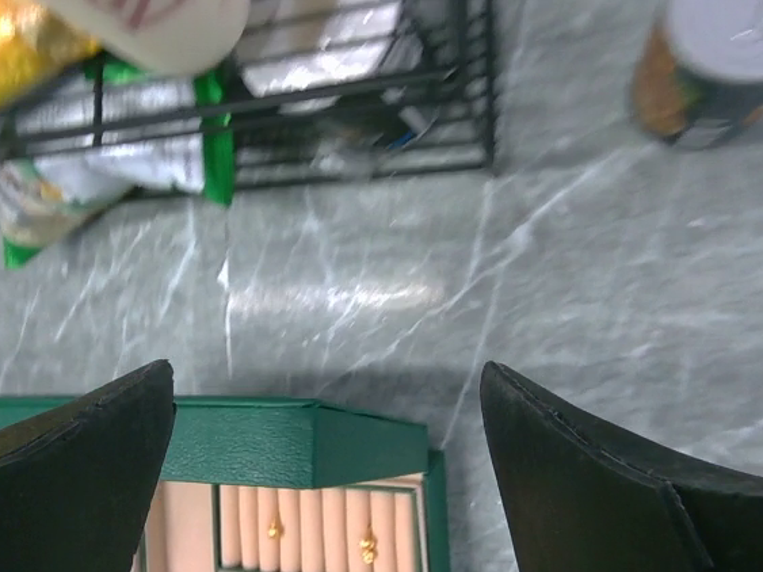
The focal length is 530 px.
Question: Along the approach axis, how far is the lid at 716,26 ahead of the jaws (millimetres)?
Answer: Counting only the direction the gripper points, the lid at 716,26 is ahead of the jaw tips by 159 mm.

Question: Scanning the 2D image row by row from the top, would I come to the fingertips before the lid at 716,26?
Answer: No.

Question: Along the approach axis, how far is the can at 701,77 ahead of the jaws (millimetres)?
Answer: Counting only the direction the gripper points, the can at 701,77 is ahead of the jaw tips by 149 mm.

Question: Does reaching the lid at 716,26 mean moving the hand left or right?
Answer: The lid at 716,26 lies to the gripper's right.

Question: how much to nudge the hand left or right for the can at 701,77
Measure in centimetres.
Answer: Taken left-right from the claw, the can at 701,77 is located 16.2 cm right.

